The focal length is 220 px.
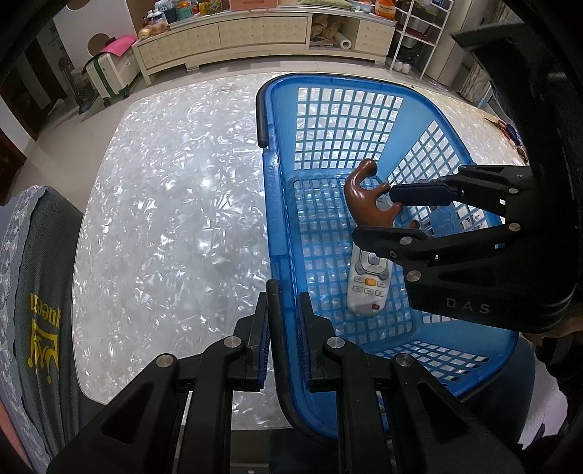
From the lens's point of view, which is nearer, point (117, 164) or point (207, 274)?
point (207, 274)

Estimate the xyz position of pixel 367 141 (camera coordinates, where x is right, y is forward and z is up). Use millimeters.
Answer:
(94, 230, 117)

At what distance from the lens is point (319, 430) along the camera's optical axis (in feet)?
0.248

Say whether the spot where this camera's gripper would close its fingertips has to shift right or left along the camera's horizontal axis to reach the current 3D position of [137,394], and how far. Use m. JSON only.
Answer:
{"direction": "left", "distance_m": 0.046}

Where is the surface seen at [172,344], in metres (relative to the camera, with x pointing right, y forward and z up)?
(-0.131, 0.215, -0.118)

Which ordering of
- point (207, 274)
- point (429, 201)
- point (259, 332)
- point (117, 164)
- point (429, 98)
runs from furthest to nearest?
1. point (429, 98)
2. point (117, 164)
3. point (207, 274)
4. point (429, 201)
5. point (259, 332)

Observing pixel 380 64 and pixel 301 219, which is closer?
pixel 301 219

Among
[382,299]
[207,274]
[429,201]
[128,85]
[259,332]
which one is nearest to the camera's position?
[259,332]

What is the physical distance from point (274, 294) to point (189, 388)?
0.056 metres

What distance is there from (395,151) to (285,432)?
0.355m

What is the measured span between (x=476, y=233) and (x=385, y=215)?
79 mm

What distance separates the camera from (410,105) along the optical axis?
6.89 inches

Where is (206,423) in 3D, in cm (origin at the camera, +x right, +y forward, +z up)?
(-2.1, 4.1, -4.6)

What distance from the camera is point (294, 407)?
0.268 ft

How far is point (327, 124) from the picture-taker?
0.205 meters

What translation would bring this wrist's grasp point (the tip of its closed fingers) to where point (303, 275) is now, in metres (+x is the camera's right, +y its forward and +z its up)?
(0.019, 0.112, -0.001)

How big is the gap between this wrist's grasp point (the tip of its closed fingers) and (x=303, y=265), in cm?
11.7

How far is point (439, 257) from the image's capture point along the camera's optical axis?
91 millimetres

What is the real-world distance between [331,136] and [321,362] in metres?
0.223

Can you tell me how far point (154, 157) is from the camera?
30.3 centimetres

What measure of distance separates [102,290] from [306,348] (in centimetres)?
30.6

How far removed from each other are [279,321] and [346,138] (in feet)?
0.696

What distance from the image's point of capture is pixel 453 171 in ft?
0.527

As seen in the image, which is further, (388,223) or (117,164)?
(117,164)

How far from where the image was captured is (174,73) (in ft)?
3.804

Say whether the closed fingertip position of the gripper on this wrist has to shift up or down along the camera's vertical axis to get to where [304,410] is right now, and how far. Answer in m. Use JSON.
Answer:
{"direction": "down", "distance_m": 0.043}

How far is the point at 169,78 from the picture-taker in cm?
113.5
